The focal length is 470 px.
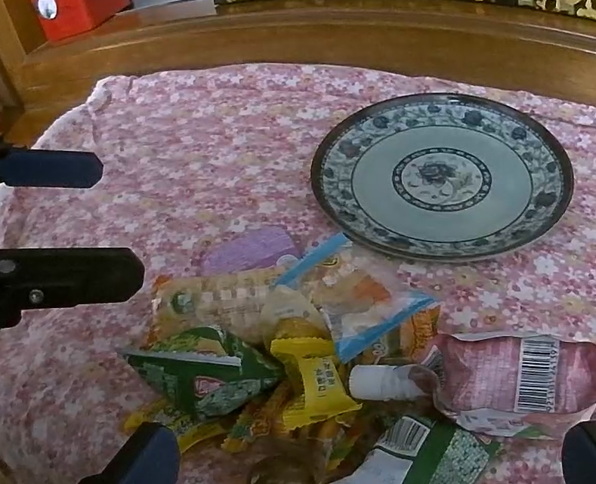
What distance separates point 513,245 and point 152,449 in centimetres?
22.0

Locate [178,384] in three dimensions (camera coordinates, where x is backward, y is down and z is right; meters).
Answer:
(-0.184, 0.058, -0.051)

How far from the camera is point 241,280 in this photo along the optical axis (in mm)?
235

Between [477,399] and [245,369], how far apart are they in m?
0.101

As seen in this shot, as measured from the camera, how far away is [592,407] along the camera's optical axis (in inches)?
4.77

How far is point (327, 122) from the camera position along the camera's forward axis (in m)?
0.378

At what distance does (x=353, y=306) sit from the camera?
0.212m

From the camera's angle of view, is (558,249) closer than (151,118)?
Yes

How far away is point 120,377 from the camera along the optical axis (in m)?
0.238

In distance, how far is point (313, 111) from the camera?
0.387 meters

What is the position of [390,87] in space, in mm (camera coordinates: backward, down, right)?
(-376, -134, 75)

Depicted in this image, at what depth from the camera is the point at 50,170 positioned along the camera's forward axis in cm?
20.9

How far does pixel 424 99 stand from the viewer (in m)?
0.354

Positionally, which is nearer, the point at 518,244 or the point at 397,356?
the point at 397,356

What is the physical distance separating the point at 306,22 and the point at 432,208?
223 mm

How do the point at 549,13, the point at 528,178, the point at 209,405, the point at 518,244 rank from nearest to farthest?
the point at 209,405
the point at 518,244
the point at 528,178
the point at 549,13

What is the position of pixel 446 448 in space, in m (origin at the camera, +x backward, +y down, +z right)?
(-0.154, 0.077, 0.054)

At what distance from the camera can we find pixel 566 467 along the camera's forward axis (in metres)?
0.086

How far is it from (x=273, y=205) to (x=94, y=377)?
16.3cm

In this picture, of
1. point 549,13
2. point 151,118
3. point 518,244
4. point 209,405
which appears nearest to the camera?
point 209,405

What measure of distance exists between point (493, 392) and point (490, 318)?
9.5 cm

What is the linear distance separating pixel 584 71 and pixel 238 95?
12.12 inches

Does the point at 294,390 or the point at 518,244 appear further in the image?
the point at 518,244
